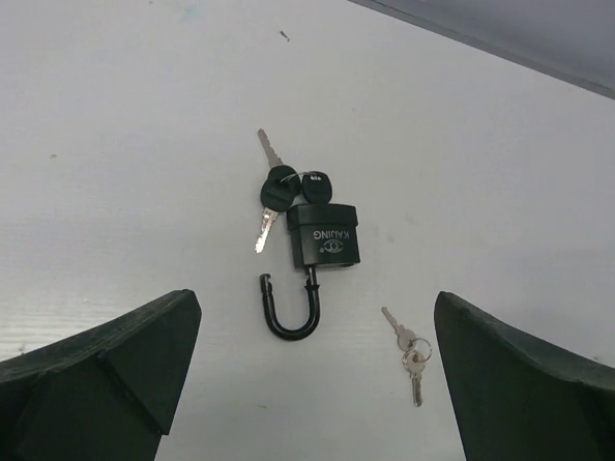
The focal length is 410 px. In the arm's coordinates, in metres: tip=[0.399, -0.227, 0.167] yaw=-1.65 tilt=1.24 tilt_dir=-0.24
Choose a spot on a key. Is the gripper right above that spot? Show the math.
Key: at (407, 337)
Where the gripper would land: (226, 337)
Gap right in the image ≈ 0.154 m
Gap up in the image ≈ 0.009 m
Image right, in the arm's axes = (cos(yaw), sin(yaw)) = (cos(-1.65), sin(-1.65)) = (-0.079, -0.997)
Image up, in the arm's axes = (-sin(yaw), cos(yaw)) = (0.997, -0.079)
Move = gap right × image right + gap up × image up = 0.154 × (-0.079, -0.997) + 0.009 × (0.997, -0.079) = (-0.003, -0.154) m
Target = tip + move = (0.399, -0.227) + (-0.003, -0.154) = (0.396, -0.381) m
Length of the move = √((-0.003)² + (-0.154)²) = 0.154 m
Lined up (within 0.02 m)? 0.154 ≥ 0.02, so no
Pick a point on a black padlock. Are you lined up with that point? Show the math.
Black padlock: at (321, 228)
Where the gripper would land: (226, 337)
Gap right in the image ≈ 0.060 m
Gap up in the image ≈ 0.083 m
Image right, in the arm's axes = (cos(yaw), sin(yaw)) = (cos(-1.65), sin(-1.65)) = (-0.079, -0.997)
Image up, in the arm's axes = (-sin(yaw), cos(yaw)) = (0.997, -0.079)
Move = gap right × image right + gap up × image up = 0.060 × (-0.079, -0.997) + 0.083 × (0.997, -0.079) = (0.078, -0.066) m
Target = tip + move = (0.399, -0.227) + (0.078, -0.066) = (0.477, -0.293) m
Length of the move = √(0.078² + (-0.066)²) = 0.102 m
Lined up (within 0.02 m)? 0.102 ≥ 0.02, so no
